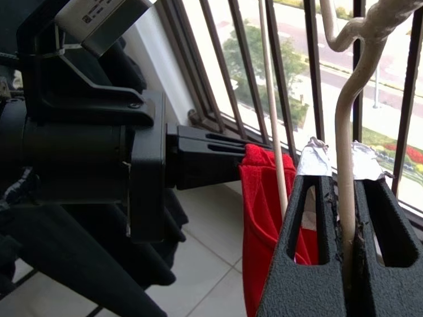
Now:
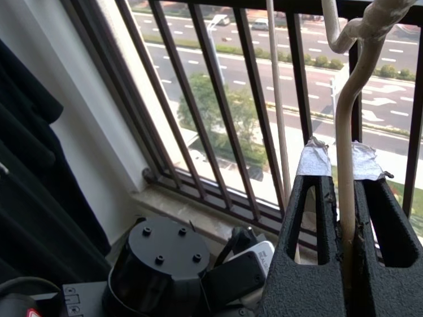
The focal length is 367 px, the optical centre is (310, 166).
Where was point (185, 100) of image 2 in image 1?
[239, 47]
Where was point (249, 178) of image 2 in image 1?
[292, 131]
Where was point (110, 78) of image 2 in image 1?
[168, 19]
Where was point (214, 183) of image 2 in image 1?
[257, 131]
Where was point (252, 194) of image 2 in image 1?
[293, 146]
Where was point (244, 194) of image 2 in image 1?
[285, 145]
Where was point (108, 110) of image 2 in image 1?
[163, 51]
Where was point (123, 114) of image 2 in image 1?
[176, 56]
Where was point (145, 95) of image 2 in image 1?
[199, 39]
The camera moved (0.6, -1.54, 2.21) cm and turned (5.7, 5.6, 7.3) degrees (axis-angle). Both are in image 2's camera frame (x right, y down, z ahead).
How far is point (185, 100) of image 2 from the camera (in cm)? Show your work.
Same point in image 1: (239, 47)
Lens distortion: small
With the camera's turn undone = (239, 47) rotated by (-5.7, -5.6, -7.3) degrees = (191, 96)
Parallax in x = 191 − 185 = 6 px, too small to triangulate
Depth by eye ≈ 112.1 cm
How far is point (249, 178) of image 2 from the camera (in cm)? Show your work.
Same point in image 1: (292, 131)
Lens distortion: small
With the camera's turn undone = (292, 131) rotated by (-5.7, -5.6, -7.3) degrees = (254, 172)
Parallax in y = 172 − 178 = -6 px, too small to triangulate
Depth by eye ≈ 123.7 cm
